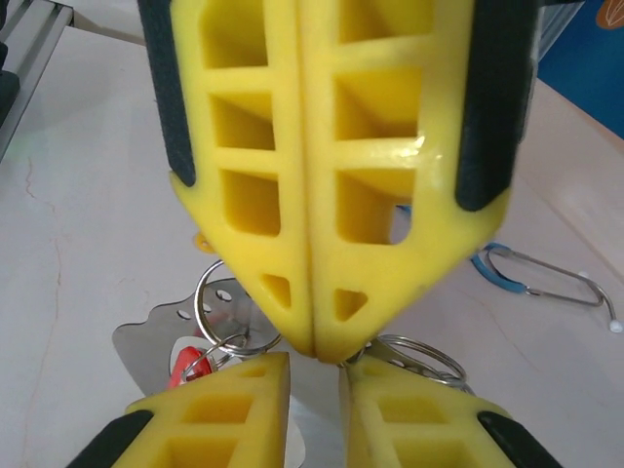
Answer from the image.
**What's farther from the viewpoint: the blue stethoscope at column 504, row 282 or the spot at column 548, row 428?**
blue stethoscope at column 504, row 282

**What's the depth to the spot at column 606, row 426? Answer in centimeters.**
31.5

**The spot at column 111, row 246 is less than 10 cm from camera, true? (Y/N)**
N

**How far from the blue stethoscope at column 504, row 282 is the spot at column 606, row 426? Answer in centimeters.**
14.4

